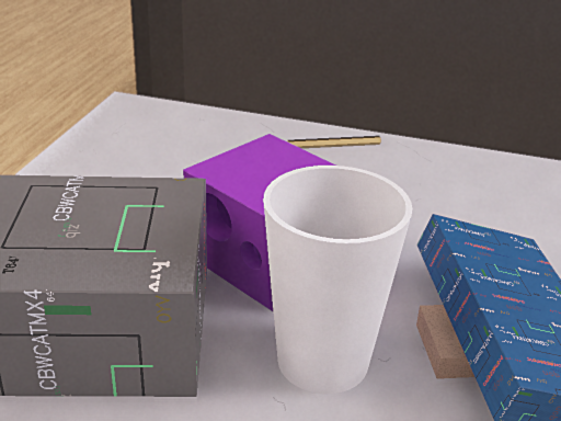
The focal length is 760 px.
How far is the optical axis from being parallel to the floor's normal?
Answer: 58°
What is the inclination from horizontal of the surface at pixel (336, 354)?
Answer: 84°
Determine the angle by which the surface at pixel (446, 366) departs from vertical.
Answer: 0°
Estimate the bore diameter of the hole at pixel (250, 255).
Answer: 19 mm
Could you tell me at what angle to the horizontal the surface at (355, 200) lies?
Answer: 84°
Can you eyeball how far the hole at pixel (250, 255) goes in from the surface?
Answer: 10 mm
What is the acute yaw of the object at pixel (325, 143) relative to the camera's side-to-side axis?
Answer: 10°
